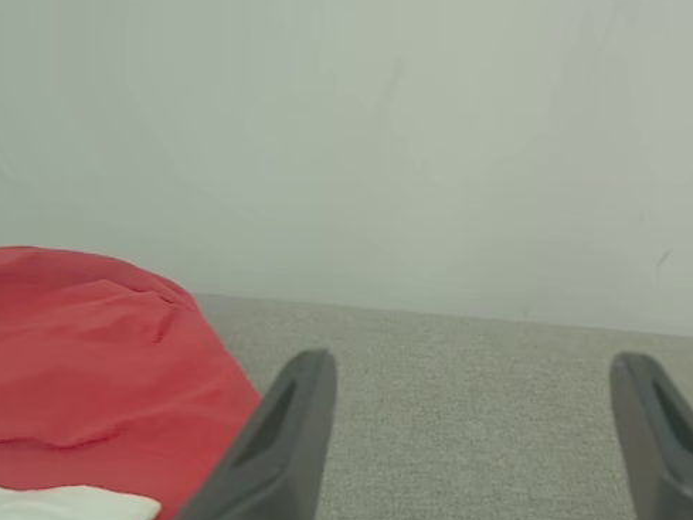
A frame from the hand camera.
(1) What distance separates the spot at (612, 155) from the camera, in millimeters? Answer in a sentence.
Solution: The estimated depth of the spot at (612, 155) from the camera is 595 millimeters.
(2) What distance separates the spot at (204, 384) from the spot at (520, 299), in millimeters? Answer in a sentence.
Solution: A string stretched from the spot at (204, 384) to the spot at (520, 299) would measure 399 millimeters.
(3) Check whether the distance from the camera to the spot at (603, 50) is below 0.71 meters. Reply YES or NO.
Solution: YES
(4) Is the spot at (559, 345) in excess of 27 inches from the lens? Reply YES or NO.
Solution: NO
